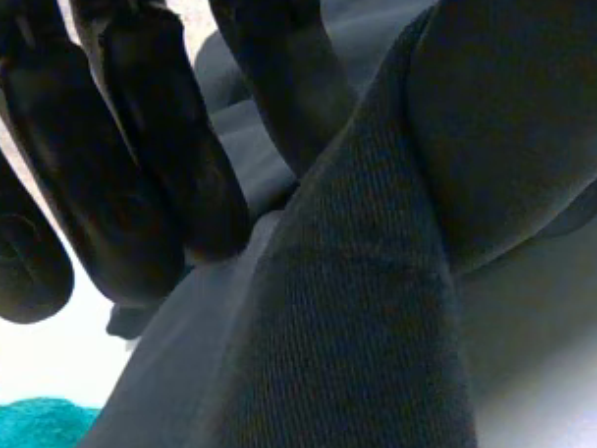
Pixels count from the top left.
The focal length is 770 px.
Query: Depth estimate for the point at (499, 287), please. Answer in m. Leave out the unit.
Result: 0.235
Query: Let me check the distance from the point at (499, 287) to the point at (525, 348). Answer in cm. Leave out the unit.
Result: 2.8
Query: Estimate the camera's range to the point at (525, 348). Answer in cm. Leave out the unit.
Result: 21.1
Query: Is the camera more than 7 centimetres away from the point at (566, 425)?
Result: yes
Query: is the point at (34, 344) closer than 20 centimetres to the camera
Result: no
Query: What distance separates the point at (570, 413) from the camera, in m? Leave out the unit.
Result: 0.187
